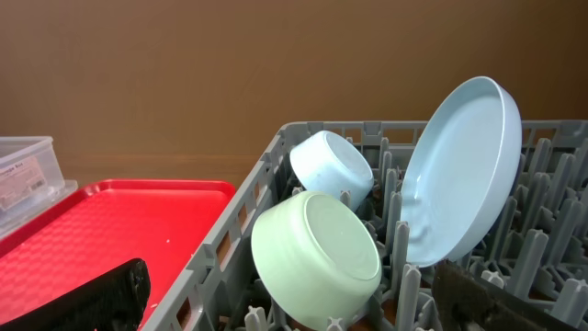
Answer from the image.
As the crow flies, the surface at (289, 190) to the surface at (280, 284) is 0.236 metres.
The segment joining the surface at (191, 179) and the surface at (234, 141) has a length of 0.136 metres.
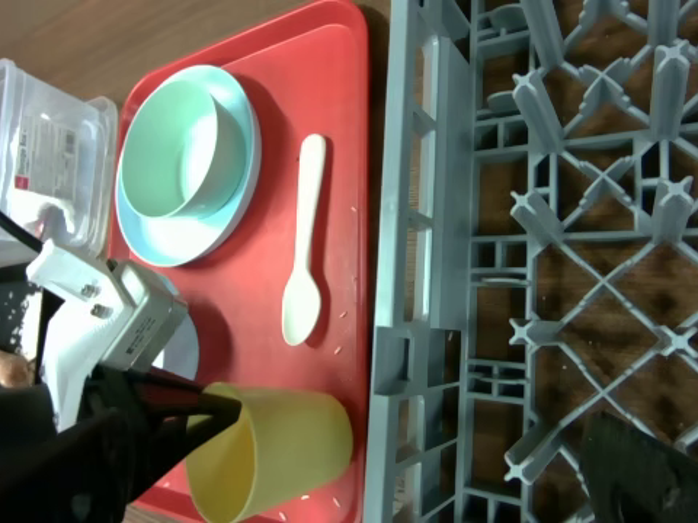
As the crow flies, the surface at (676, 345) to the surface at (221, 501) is 0.249 metres.
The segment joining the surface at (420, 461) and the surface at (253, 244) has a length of 0.224 metres.
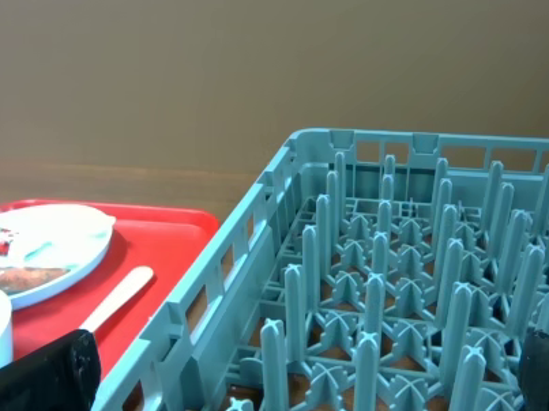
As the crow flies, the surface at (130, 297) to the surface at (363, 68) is 0.386 metres.
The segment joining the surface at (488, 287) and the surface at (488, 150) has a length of 0.161 metres.
